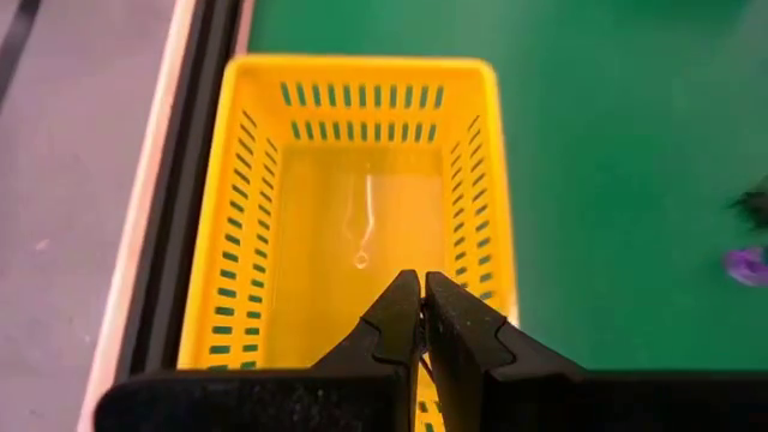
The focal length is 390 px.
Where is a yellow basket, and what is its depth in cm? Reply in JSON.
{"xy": [355, 181], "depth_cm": 20.2}
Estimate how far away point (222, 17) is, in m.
0.22
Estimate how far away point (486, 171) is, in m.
0.15
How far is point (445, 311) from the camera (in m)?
0.08
